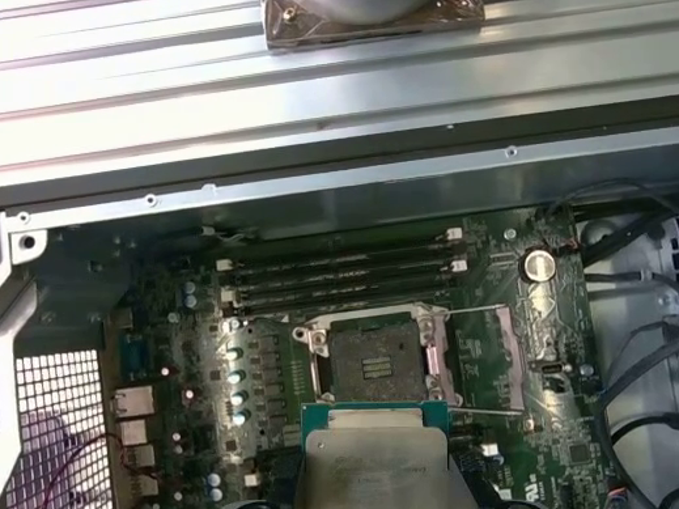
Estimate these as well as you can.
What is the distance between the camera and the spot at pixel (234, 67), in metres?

about 0.38m

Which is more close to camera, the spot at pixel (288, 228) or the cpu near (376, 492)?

the cpu near (376, 492)

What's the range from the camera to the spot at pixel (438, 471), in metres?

about 0.16m

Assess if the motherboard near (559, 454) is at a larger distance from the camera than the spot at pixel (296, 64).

nope

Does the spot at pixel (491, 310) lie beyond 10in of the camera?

yep

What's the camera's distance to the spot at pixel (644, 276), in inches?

about 14in

